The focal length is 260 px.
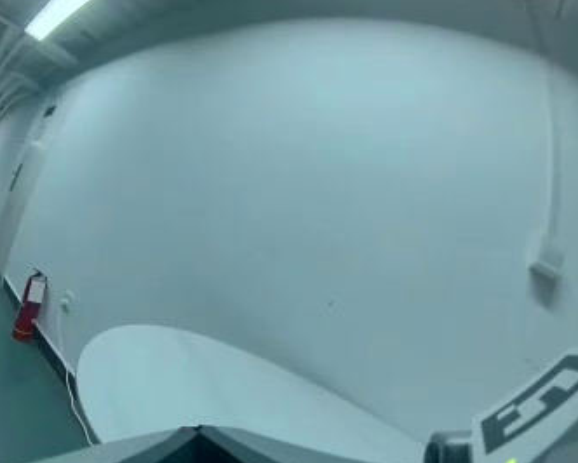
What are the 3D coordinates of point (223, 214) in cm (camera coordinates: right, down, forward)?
(-23.3, -6.6, 95.9)

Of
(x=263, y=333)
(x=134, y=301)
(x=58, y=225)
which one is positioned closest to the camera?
(x=263, y=333)

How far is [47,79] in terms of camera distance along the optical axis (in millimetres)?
2469

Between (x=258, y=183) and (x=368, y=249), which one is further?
(x=258, y=183)

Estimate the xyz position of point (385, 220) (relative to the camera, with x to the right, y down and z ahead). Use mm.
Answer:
(281, -38, 807)

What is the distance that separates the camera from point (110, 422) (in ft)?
0.531

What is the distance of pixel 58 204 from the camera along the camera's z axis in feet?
4.591

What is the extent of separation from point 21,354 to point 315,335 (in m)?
1.631

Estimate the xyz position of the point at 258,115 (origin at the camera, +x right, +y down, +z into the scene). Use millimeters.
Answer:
(-104, -470, 1078)

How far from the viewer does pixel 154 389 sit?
0.855ft

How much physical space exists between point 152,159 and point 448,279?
127.7cm

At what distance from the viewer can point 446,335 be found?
65.9cm

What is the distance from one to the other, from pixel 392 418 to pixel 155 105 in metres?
1.735

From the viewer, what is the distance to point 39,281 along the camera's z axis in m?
1.065

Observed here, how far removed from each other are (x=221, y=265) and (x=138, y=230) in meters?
0.489

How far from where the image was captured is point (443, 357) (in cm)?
64.0

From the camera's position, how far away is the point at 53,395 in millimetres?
760

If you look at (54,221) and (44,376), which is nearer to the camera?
(44,376)

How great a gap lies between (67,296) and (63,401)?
59.4 centimetres

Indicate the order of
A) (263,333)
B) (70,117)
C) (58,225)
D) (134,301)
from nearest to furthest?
1. (263,333)
2. (134,301)
3. (58,225)
4. (70,117)

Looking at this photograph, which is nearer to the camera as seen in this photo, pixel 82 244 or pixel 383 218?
pixel 383 218

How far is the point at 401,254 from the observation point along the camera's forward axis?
76.2 centimetres

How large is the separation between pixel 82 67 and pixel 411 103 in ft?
9.825
